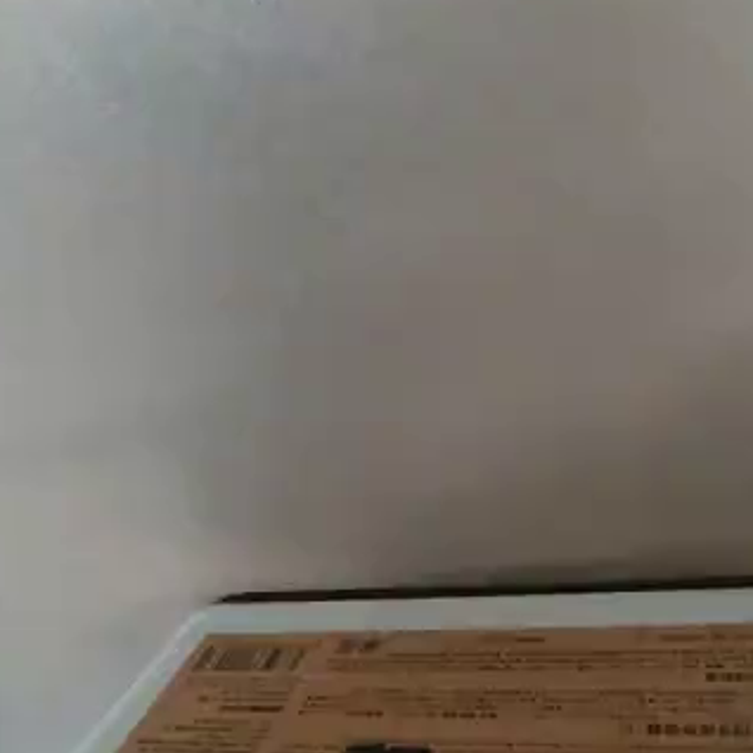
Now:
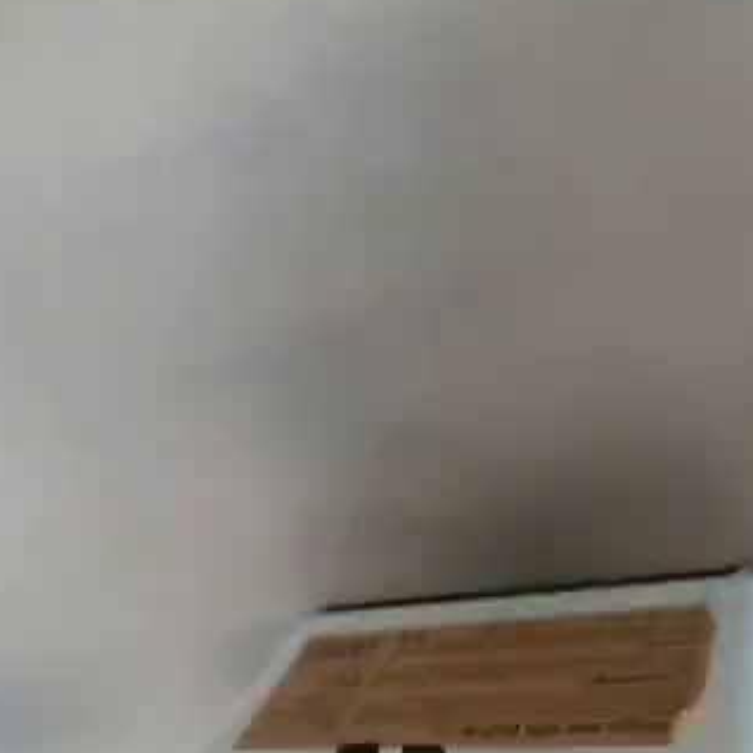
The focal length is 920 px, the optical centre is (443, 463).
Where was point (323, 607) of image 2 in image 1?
[225, 596]
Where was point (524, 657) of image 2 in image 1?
[527, 685]
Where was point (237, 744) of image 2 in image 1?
out of view
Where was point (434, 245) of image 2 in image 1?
[458, 52]
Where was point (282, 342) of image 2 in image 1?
[206, 199]
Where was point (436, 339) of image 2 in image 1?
[441, 208]
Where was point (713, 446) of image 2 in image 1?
out of view
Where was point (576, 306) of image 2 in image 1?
[665, 166]
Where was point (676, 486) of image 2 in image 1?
out of view
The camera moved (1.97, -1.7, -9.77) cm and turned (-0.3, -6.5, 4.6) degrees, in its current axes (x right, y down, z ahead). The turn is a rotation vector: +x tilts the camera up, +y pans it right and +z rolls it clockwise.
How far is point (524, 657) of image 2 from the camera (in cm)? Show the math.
In image 1: (527, 685)
Lens distortion: small
Without the rotation = (527, 685) rotated by (0.3, 6.5, -4.6) degrees = (651, 672)
Parallax in x = 651 - 524 = 127 px
Pixels from centre = 651 - 443 = 208 px
Depth = (focal length × move right - pixels from centre × move ahead) / parallax = (920 × 1.97 - 208 × (-9.77)) / 127 = (1812.4 - (-2032.16)) / 127 = 3844.56 / 127 = 30.3 cm
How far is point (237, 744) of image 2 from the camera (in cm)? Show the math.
In image 1: out of view, so can't triangulate
Depth by eye ≈ 31.4 cm
